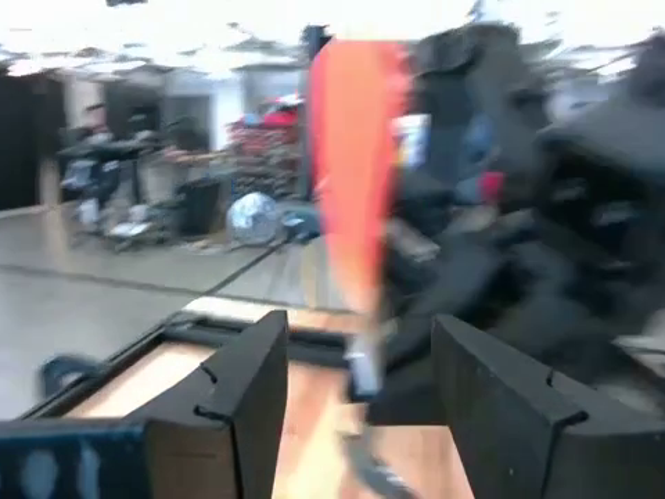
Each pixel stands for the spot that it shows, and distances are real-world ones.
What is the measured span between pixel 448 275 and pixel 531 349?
0.129ft

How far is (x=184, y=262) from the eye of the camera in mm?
3628

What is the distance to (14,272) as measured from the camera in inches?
127.51

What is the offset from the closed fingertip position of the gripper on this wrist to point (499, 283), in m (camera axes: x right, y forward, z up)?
(0.057, 0.065, 0.007)

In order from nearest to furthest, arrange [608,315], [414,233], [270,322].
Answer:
1. [270,322]
2. [608,315]
3. [414,233]

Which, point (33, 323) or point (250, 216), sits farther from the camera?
point (250, 216)

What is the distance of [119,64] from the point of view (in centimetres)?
420.9

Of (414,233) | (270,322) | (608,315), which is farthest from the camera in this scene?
(414,233)

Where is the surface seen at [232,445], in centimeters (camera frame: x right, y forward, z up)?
(-1.4, 6.1, -2.7)

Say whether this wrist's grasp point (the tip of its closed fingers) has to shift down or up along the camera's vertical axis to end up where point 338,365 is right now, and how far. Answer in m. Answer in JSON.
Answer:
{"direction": "down", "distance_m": 0.134}

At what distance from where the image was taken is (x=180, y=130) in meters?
4.18

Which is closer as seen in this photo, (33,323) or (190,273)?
(33,323)

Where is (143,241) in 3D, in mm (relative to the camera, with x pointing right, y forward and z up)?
(-1720, 4037, 69)

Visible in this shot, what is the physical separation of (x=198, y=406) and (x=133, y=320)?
275.7cm

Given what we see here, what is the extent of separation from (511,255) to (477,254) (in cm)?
1.5

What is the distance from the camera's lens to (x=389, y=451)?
448 millimetres

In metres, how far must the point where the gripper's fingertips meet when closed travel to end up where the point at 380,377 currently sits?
0.03

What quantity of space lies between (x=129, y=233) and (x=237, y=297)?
1604 mm

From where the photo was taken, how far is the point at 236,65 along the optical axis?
4.21 m

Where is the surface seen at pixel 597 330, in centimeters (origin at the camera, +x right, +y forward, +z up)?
(8.9, 15.1, -2.7)

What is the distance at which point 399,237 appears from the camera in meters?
0.23

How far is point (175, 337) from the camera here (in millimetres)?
648

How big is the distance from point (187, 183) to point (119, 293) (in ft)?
4.86

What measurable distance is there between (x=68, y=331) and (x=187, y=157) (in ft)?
7.44

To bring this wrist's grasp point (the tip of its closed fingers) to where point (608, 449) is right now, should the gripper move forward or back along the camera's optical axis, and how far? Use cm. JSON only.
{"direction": "back", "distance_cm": 5.9}

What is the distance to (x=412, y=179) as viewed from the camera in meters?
0.22

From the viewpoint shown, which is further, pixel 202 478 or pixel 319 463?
pixel 319 463
